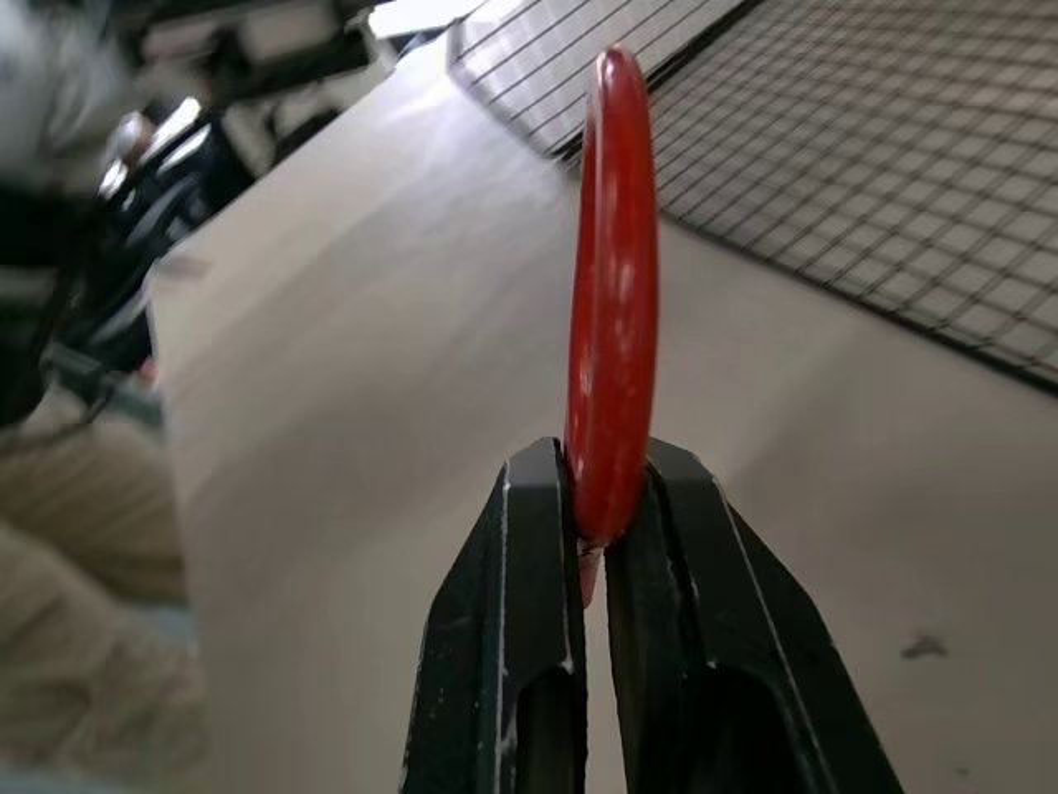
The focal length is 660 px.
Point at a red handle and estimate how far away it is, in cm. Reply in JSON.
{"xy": [615, 290], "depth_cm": 6.4}
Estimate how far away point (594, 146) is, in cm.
7.4
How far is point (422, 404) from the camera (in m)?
0.27
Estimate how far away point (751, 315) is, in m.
0.22
